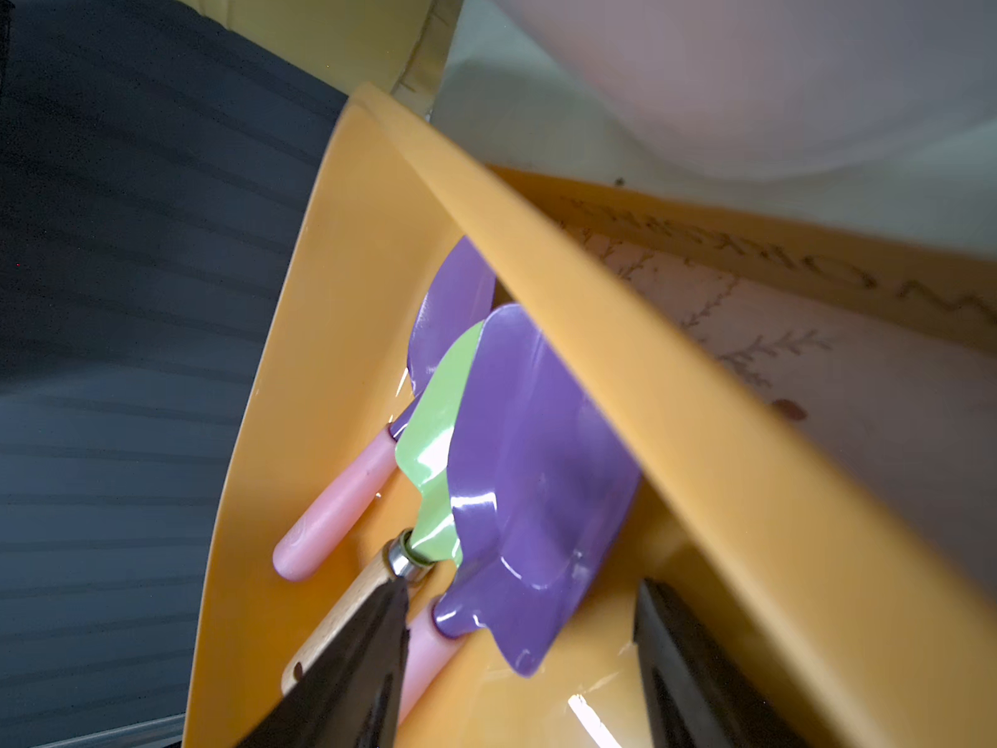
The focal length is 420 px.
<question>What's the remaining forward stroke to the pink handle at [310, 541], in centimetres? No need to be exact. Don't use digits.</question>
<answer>nine centimetres</answer>
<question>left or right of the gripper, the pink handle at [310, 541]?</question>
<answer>left</answer>
